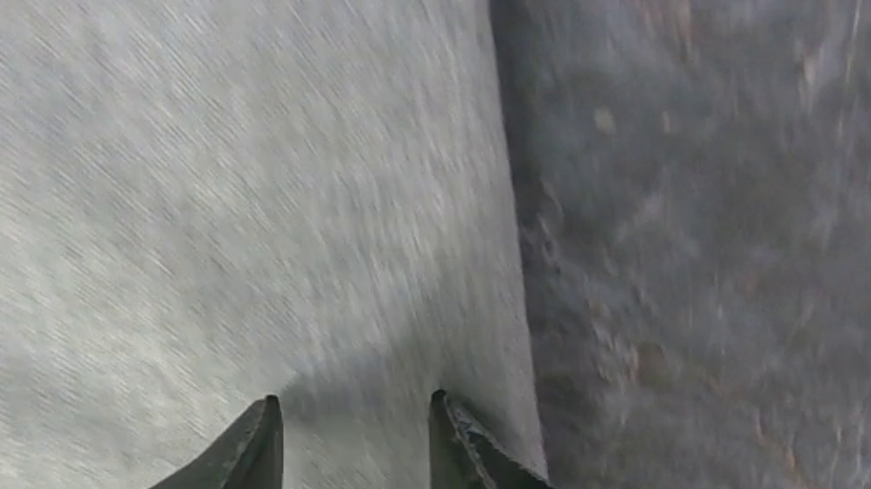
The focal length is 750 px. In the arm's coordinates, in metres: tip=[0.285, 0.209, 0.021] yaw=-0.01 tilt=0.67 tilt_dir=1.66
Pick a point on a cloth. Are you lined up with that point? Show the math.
Cloth: at (72, 180)
Where the gripper would land, going straight down: (360, 393)
Error right in the picture ≈ -0.061 m
Error up in the picture ≈ 0.045 m
Picture right, in the arm's axes = (cos(yaw), sin(yaw)) = (cos(-0.01), sin(-0.01)) = (1.000, -0.010)
Picture up, in the arm's axes = (-sin(yaw), cos(yaw)) = (0.010, 1.000)
Move = error right × picture right + error up × picture up = -0.061 × (1.000, -0.010) + 0.045 × (0.010, 1.000) = (-0.061, 0.046) m
New position = tip + move = (0.285, 0.209) + (-0.061, 0.046) = (0.224, 0.255) m
Distance to move = √((-0.061)² + 0.046²) = 0.076 m
Lined up (within 0.02 m)? 0.076 ≥ 0.02, so no
